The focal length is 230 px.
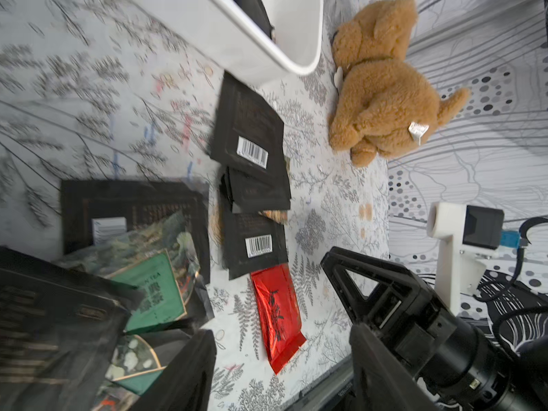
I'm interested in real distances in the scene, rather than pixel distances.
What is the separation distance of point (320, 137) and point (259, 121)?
14.7 cm

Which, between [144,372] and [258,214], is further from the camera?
[258,214]

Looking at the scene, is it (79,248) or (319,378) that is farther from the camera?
(319,378)

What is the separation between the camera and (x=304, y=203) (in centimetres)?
31.2

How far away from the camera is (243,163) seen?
21.5 centimetres

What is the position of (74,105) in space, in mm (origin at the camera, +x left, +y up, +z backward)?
(116, 54, -137)

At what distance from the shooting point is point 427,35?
62.6 centimetres

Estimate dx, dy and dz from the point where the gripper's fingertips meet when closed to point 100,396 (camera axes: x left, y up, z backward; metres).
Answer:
(0.096, -0.046, -0.031)

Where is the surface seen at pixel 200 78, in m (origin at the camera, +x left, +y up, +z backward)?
(0.062, 0.102, -0.200)

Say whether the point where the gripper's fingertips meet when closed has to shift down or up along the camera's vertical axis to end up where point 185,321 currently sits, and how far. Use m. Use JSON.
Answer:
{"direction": "down", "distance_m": 0.028}

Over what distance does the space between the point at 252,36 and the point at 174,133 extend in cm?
8.7

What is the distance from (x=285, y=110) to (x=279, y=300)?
211 mm

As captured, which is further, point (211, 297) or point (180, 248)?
point (211, 297)

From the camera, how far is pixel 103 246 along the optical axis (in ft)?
0.457

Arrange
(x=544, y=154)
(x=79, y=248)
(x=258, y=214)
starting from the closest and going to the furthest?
(x=79, y=248)
(x=258, y=214)
(x=544, y=154)

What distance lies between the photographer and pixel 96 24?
0.146 metres

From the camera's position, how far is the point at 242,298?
22.3 cm

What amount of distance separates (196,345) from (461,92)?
407 millimetres

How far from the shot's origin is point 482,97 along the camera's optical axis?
1.837ft

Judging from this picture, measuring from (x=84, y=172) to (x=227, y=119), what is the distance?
4.51 inches

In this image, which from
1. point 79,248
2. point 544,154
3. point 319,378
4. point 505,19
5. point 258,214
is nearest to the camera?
point 79,248

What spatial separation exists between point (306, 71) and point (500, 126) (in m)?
0.607

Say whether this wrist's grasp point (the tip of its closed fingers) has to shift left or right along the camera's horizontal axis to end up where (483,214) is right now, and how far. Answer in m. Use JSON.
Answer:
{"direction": "right", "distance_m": 0.168}

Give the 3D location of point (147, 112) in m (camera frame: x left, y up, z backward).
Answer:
(0.090, 0.062, -0.166)

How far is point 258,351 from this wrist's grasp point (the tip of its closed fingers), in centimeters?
16.7

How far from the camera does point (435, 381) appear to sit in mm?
182

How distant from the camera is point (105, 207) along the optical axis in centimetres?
14.2
